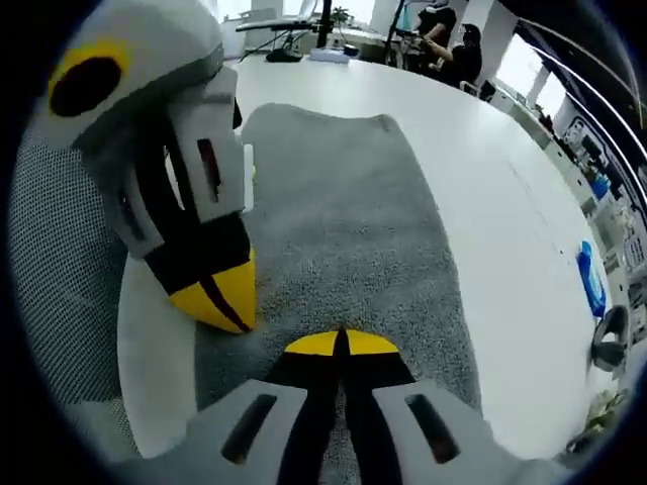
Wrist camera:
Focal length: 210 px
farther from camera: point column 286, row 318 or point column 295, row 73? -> point column 295, row 73
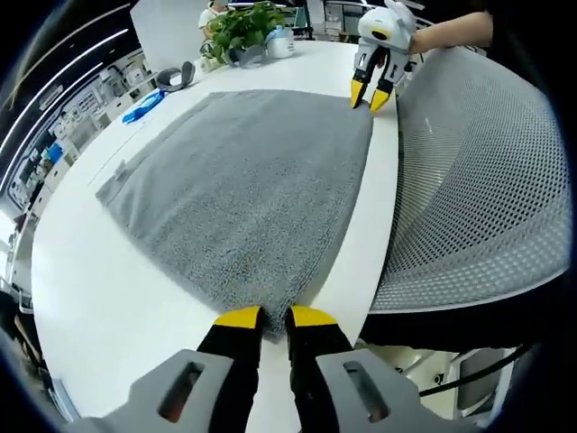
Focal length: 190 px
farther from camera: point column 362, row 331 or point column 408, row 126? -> point column 408, row 126
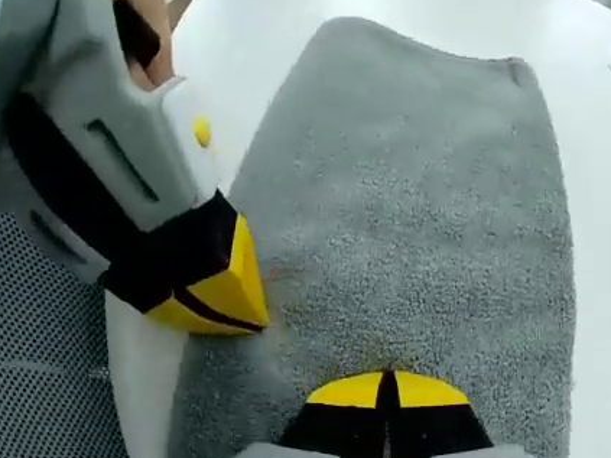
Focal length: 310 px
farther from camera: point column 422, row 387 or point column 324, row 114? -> point column 324, row 114
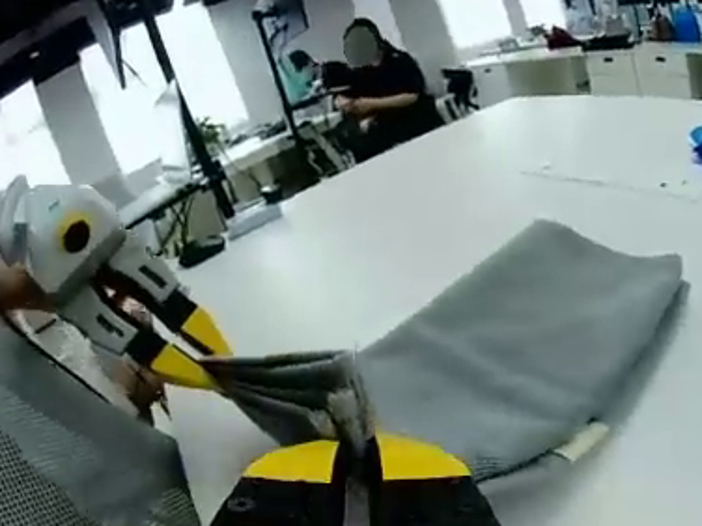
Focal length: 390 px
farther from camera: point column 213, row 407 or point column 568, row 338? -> point column 213, row 407
